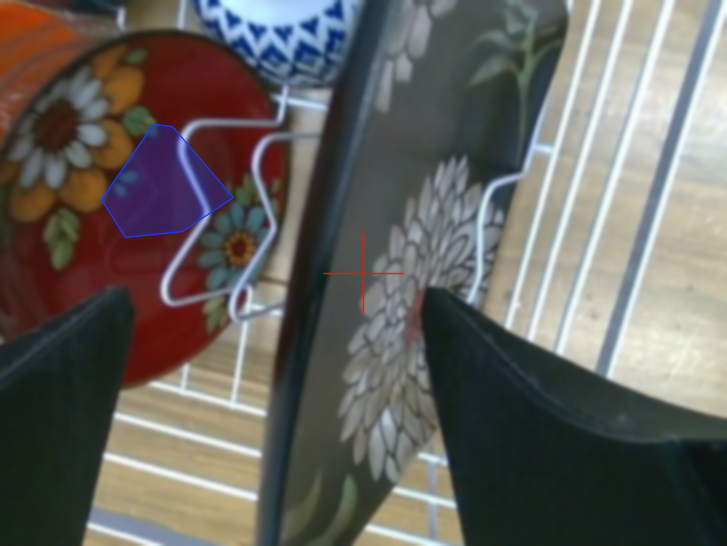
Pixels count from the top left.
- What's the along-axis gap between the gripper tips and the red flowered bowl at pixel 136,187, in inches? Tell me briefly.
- Something like 3.8 inches.
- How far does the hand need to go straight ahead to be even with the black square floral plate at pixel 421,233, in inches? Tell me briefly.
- 1.2 inches ahead.
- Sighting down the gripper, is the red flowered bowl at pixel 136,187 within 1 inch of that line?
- no
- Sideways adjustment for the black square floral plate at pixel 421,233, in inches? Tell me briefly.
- Estimate: 1.6 inches to the right.
